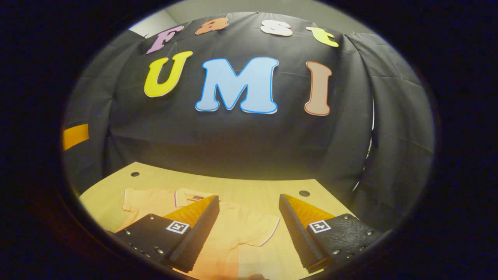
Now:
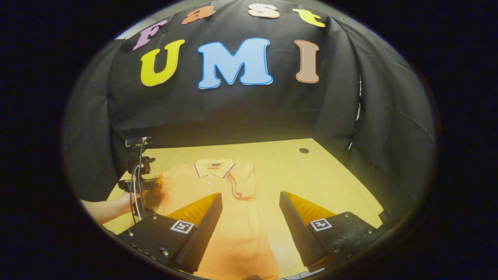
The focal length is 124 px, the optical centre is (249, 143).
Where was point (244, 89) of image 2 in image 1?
[244, 117]
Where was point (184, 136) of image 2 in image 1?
[172, 159]
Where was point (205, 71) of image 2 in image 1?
[205, 90]
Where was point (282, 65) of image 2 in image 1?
[289, 91]
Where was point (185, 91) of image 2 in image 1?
[182, 109]
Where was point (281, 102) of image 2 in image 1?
[284, 136]
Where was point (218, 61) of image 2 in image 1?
[220, 80]
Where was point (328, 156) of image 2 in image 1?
[331, 200]
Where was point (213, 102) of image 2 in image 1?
[208, 128]
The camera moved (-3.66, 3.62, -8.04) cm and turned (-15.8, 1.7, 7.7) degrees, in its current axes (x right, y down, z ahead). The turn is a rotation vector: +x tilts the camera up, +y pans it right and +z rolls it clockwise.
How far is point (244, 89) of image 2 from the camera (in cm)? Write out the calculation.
Match in image 1: (244, 117)
Lens distortion: too large to triangulate
Estimated depth ~ 52.5 cm
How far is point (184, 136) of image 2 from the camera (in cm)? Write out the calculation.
Match in image 1: (172, 159)
Lens distortion: too large to triangulate
Estimated depth ~ 62.3 cm
